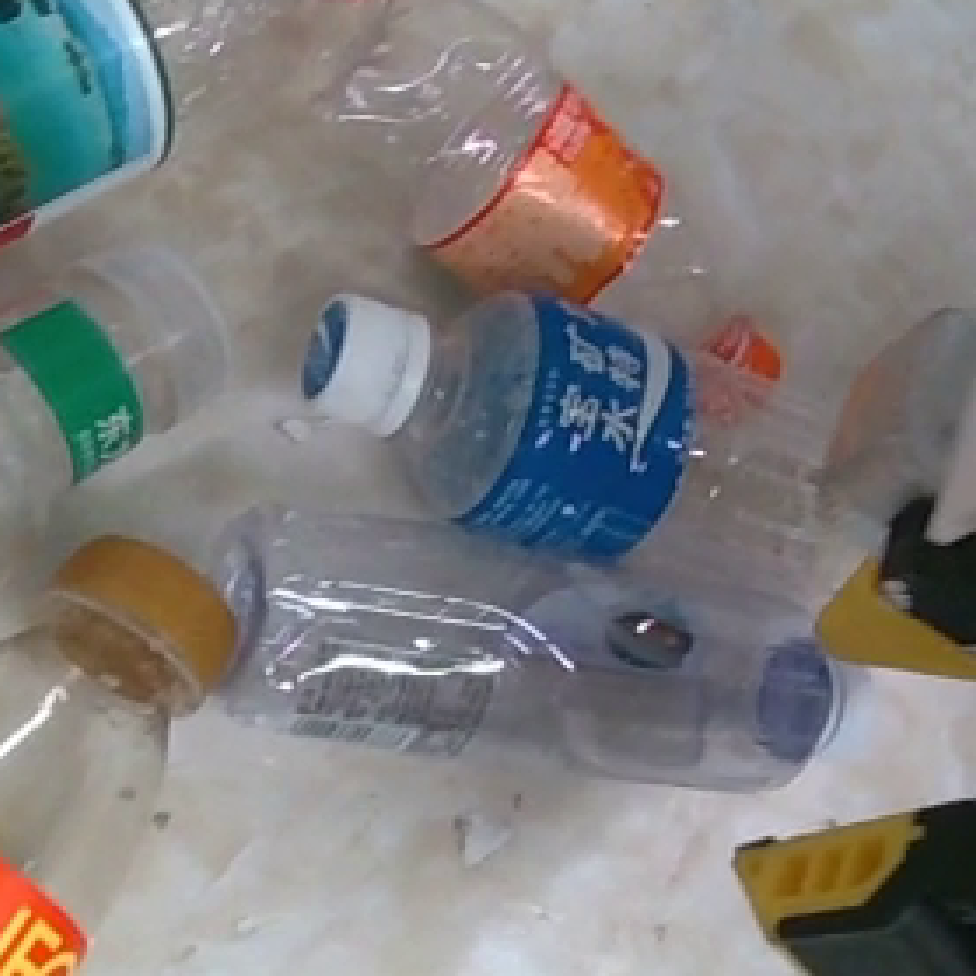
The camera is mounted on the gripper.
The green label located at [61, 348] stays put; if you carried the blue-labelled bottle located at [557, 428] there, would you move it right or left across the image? Left.
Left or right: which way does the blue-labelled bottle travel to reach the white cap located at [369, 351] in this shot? Left.
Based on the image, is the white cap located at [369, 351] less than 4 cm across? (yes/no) Yes.
